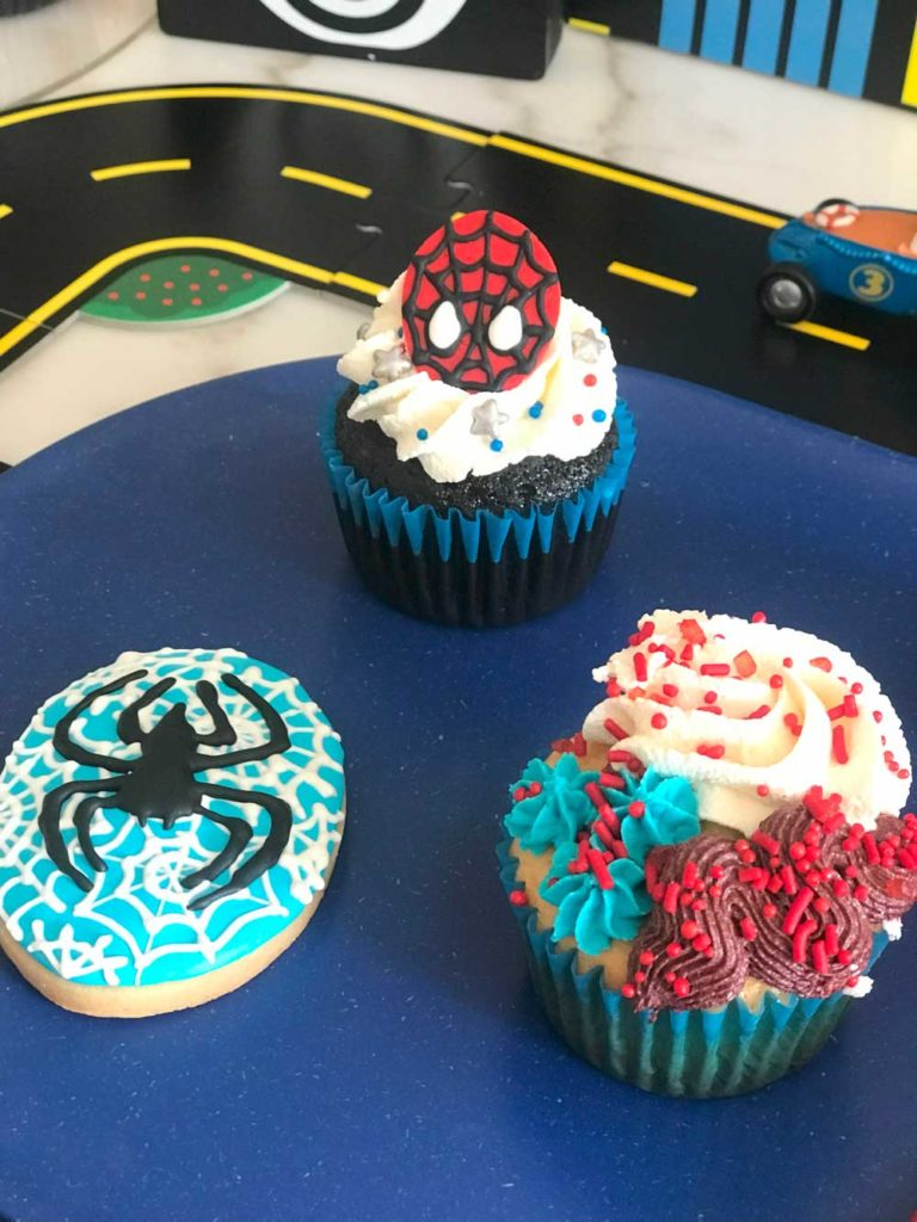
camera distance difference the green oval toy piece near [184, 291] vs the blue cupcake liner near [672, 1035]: 26.4 cm.
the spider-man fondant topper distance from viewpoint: 52.5 cm.
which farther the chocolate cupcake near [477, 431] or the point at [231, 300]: The point at [231, 300].
